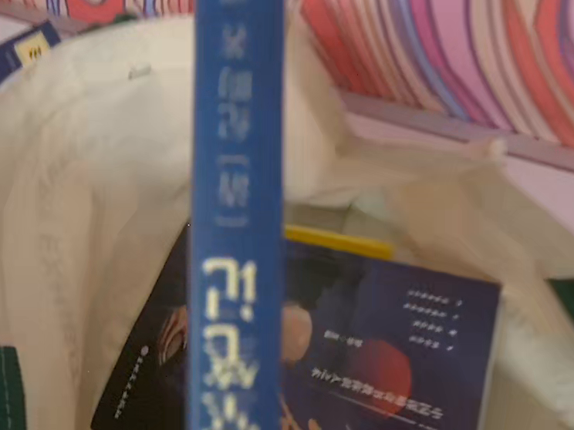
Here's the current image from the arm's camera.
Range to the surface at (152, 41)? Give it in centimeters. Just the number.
22.3
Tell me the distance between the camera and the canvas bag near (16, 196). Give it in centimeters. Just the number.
23.0
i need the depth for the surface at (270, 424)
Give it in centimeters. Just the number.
6.4
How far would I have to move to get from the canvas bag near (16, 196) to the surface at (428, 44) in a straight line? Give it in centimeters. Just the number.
34.3
